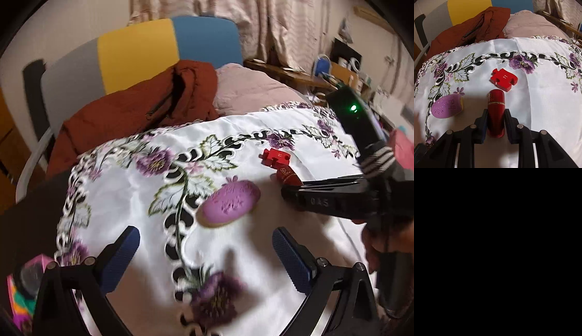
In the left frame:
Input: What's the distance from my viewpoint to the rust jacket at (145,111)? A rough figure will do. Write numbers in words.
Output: forty-five centimetres
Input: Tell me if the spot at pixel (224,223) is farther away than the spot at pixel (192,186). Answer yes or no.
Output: no
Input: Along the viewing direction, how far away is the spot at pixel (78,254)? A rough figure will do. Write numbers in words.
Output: fourteen centimetres
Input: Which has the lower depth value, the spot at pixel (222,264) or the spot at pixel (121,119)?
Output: the spot at pixel (222,264)
